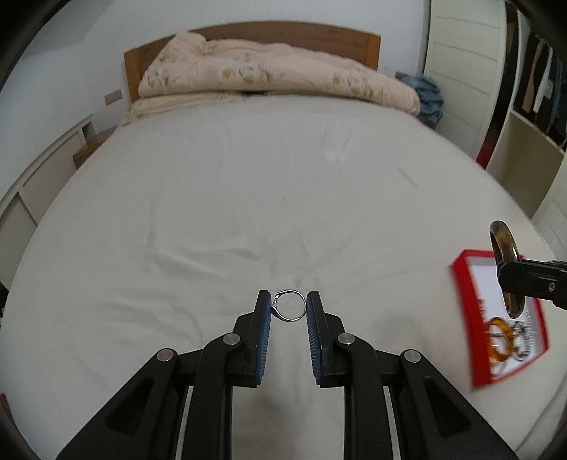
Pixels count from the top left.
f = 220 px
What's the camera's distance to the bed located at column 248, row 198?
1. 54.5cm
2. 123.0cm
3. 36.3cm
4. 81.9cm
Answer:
3
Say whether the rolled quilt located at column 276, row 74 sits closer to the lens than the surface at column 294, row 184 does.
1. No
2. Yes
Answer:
1
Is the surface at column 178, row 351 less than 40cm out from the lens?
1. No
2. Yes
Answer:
2
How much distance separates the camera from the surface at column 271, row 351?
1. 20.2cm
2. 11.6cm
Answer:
1
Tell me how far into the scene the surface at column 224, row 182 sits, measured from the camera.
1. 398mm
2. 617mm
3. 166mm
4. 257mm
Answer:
1
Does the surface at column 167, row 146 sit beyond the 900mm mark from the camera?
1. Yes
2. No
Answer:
2
